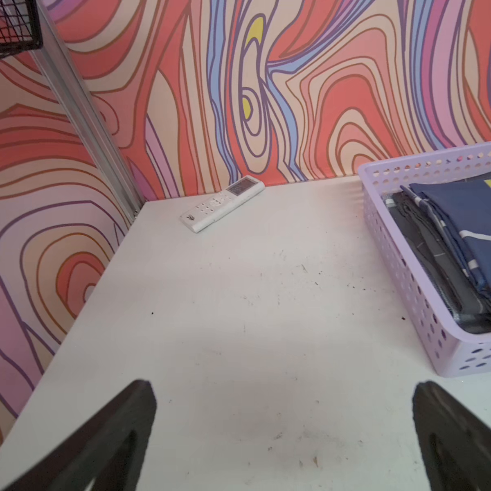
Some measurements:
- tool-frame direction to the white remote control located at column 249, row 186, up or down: down
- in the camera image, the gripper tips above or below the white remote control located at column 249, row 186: below
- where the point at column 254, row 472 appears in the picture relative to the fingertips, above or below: below
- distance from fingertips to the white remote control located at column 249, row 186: 0.445 metres
